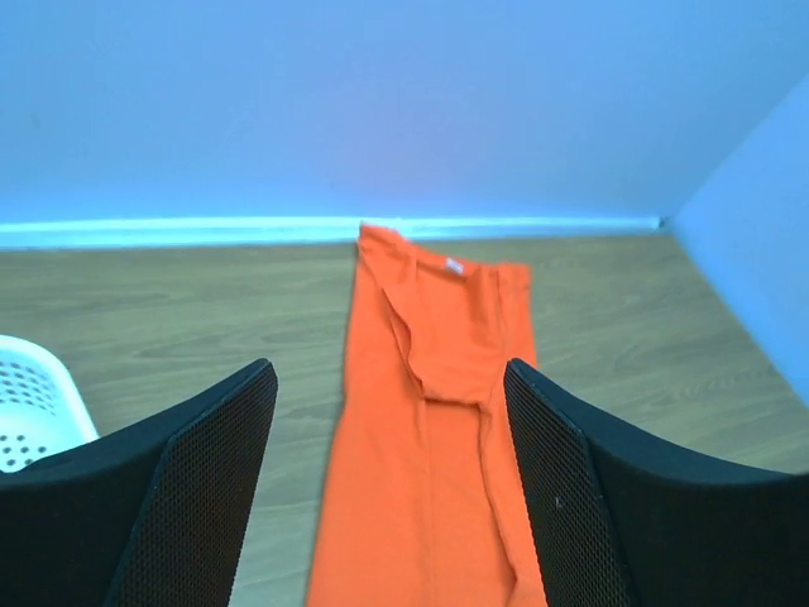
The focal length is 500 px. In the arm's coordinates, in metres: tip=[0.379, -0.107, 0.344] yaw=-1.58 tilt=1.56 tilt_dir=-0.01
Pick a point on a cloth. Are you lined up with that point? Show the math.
Cloth: pixel (425, 527)
Spot straight below the gripper: (287, 576)
Gap right in the image ≈ 0.121 m
Gap up in the image ≈ 0.048 m
Image right, in the arm's axes = (cos(yaw), sin(yaw)) = (cos(-1.58), sin(-1.58)) = (-0.009, -1.000)
Image up, in the arm's axes = (-sin(yaw), cos(yaw)) = (1.000, -0.009)
Move = gap right · image right + gap up · image up = 0.121 · (-0.009, -1.000) + 0.048 · (1.000, -0.009) = (0.047, -0.121) m
Target = tip + move = (0.379, -0.107) + (0.047, -0.121) = (0.426, -0.228) m
Length of the move = √(0.047² + (-0.121)²) = 0.130 m
Lined up (within 0.02 m)? 0.130 ≥ 0.02, so no
